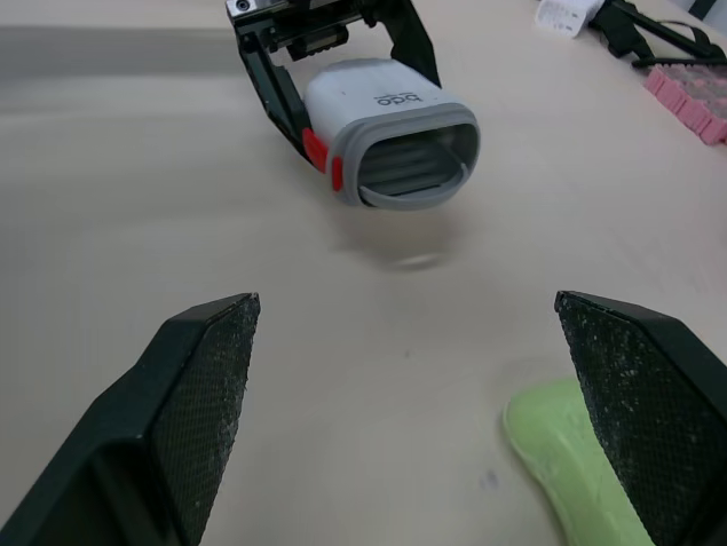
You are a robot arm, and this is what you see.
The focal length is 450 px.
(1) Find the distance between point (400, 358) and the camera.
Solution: About 18.9 cm
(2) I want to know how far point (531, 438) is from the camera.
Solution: About 16.4 cm
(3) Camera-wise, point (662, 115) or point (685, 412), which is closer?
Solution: Point (685, 412)
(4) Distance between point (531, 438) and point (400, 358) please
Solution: About 5.9 cm
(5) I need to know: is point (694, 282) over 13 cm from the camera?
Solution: Yes
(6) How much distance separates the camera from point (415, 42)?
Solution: About 24.4 cm
